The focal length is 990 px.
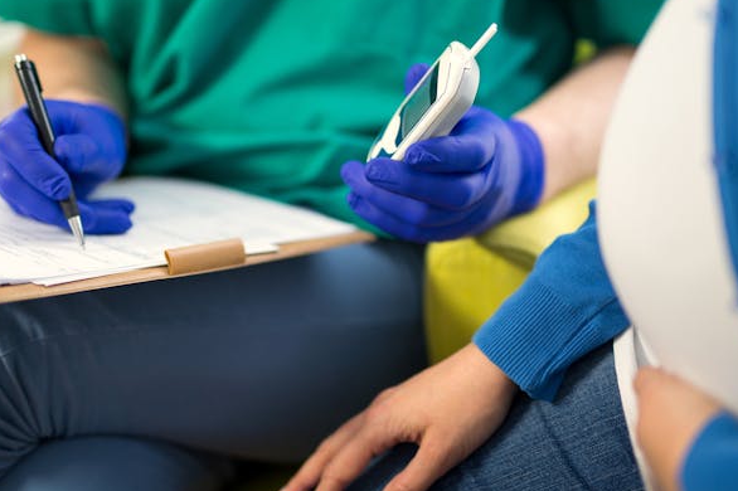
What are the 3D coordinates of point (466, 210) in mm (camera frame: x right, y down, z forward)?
(74, -26, 751)

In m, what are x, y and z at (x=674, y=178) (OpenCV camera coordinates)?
(0.14, -0.03, 0.45)

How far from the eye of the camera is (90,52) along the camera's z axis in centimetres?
101

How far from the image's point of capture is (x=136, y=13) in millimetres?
939

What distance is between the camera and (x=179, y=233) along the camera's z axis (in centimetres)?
75

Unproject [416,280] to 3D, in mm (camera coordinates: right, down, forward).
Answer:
(42, 31, 875)

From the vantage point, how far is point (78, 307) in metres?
0.75

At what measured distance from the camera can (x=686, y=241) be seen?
0.44 m

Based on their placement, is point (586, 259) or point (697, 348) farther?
point (586, 259)

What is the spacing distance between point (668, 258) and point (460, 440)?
27cm

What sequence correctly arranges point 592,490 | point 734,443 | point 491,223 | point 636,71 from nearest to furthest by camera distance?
point 734,443
point 636,71
point 592,490
point 491,223

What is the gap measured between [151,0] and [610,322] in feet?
1.71

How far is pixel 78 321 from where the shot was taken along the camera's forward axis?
29.4 inches

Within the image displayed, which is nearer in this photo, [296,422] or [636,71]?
[636,71]

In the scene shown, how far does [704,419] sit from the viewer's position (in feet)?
1.47

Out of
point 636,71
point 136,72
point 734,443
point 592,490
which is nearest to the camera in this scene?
point 734,443

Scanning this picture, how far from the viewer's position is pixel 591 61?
94 cm

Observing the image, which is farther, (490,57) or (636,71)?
(490,57)

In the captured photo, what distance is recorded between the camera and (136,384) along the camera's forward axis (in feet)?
2.51

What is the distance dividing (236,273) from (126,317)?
96 mm

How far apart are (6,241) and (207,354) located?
6.9 inches

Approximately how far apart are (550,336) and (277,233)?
0.24 meters

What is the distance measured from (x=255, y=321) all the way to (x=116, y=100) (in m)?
0.33
